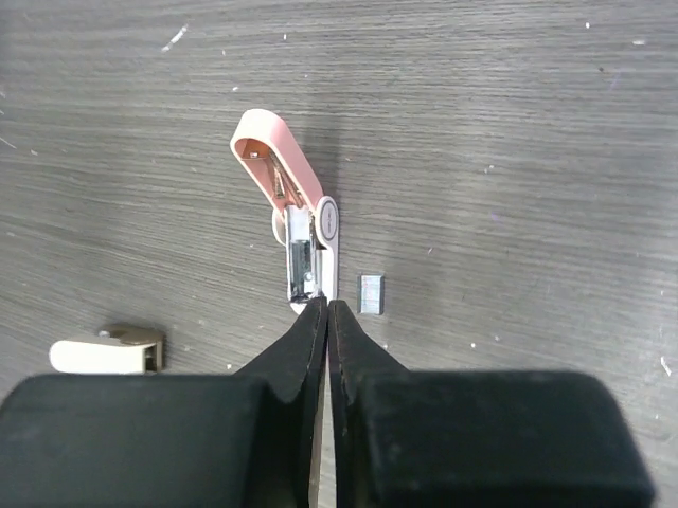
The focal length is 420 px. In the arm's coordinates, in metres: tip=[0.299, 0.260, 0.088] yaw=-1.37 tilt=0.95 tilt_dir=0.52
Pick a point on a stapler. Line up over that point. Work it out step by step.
Stapler: pixel (304, 219)
Where the gripper would land: (386, 293)
Error right in the picture ≈ -0.037 m
Error up in the picture ≈ 0.039 m
Picture right, in the arm's axes = (cos(yaw), sin(yaw)) = (cos(-1.37), sin(-1.37)) = (0.199, -0.980)
Picture up, in the arm's axes = (-sin(yaw), cos(yaw)) = (0.980, 0.199)
Move = error right × picture right + error up × picture up = -0.037 × (0.199, -0.980) + 0.039 × (0.980, 0.199) = (0.031, 0.044) m
New position = tip + move = (0.299, 0.260) + (0.031, 0.044) = (0.330, 0.304) m
Distance to move = √(0.031² + 0.044²) = 0.054 m
Already lined up (within 0.02 m)? 0.054 ≥ 0.02, so no
